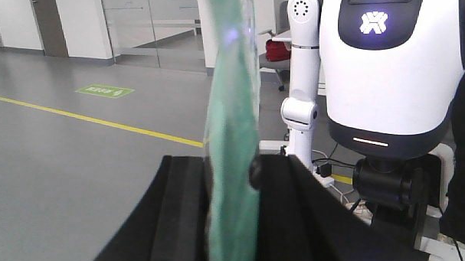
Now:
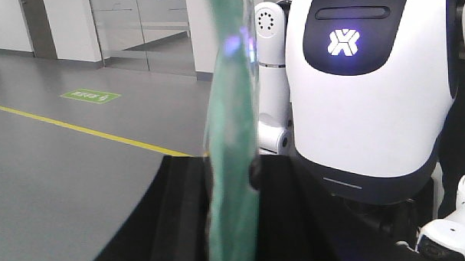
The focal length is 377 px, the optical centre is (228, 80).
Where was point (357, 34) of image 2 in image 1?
[385, 15]
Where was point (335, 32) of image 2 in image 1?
[367, 14]
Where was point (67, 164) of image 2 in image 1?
[89, 153]
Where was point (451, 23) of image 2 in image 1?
[463, 7]
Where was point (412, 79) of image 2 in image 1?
[431, 52]
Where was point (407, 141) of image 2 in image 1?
[426, 104]
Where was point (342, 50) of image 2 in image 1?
[372, 29]
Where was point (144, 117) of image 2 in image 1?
[159, 110]
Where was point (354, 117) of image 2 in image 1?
[382, 85]
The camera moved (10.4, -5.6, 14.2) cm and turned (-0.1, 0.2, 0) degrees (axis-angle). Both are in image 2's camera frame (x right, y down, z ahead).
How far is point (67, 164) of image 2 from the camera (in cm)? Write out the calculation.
Match in image 1: (89, 153)
Lens distortion: small
Corrected for the turn = (89, 153) rotated by (0.1, -0.2, 0) degrees = (88, 152)
Parallax in x = 88 − 67 = 21 px
Pixels from centre = 88 − 228 = -140 px
Depth = (focal length × move right − pixels from centre × move ahead) / parallax = (377 × 10.4 − (-140) × 14.2) / 21 = (3920.8 − (-1988)) / 21 = 5908.8 / 21 = 281.4 cm
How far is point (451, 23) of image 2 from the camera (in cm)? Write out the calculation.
Match in image 1: (463, 7)
Lens distortion: small
Corrected for the turn = (463, 7) rotated by (0.1, -0.2, 0) degrees = (461, 6)
Parallax in y = 6 − 23 = -17 px
Pixels from centre = 6 − 80 = -74 px
Depth = (focal length × move down − pixels from centre × move ahead) / parallax = (377 × (-5.6) − (-74) × 14.2) / (-17) = (-2111.2 − (-1050.8)) / (-17) = -1060.4 / (-17) = 62.4 cm
